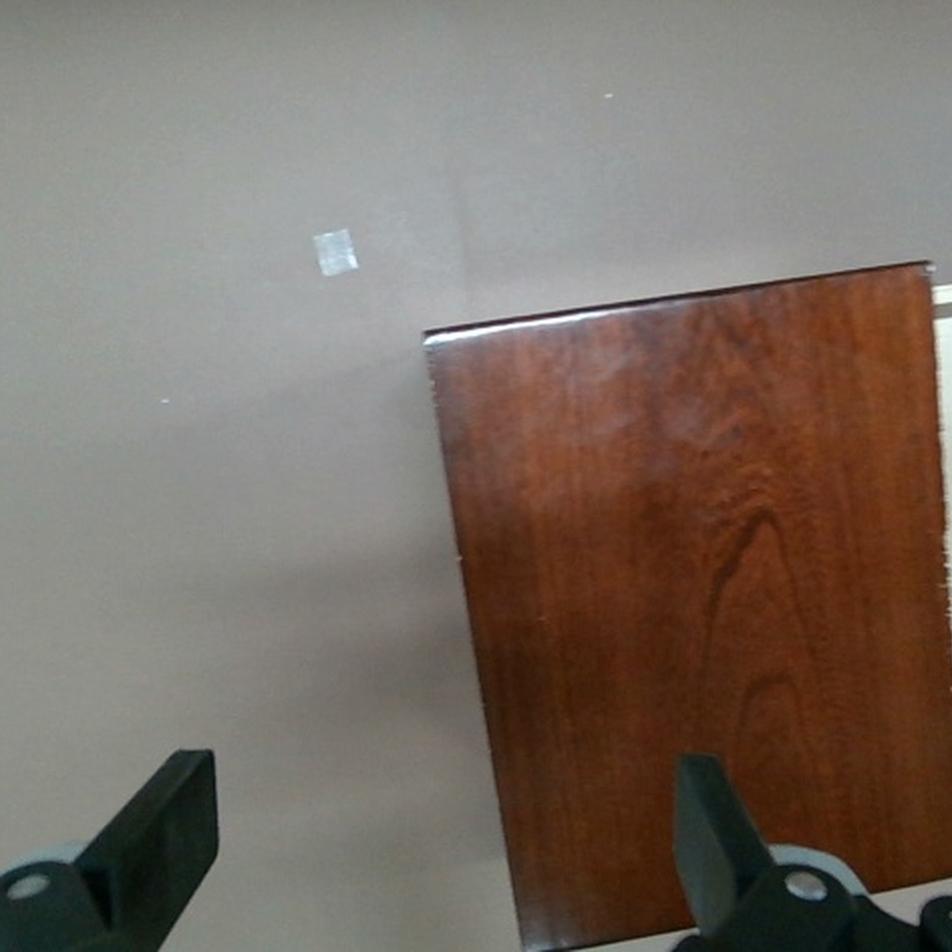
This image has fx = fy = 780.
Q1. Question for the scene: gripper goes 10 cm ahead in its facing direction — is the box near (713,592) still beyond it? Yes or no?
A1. Yes.

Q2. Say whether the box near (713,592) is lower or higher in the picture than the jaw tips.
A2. Higher.

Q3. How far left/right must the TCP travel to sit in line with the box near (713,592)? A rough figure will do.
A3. 0.12 m to the right.

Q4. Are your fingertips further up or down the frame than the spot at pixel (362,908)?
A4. Up.

